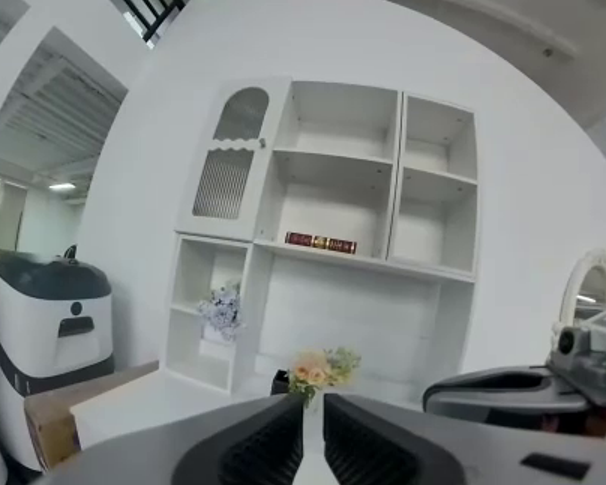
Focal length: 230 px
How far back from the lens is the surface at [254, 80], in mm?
829 mm

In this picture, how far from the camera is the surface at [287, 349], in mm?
853 mm

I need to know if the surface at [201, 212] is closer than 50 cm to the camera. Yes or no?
No

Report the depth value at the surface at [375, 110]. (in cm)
86 cm

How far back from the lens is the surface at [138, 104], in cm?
132 cm

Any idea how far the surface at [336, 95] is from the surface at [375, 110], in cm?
17 cm

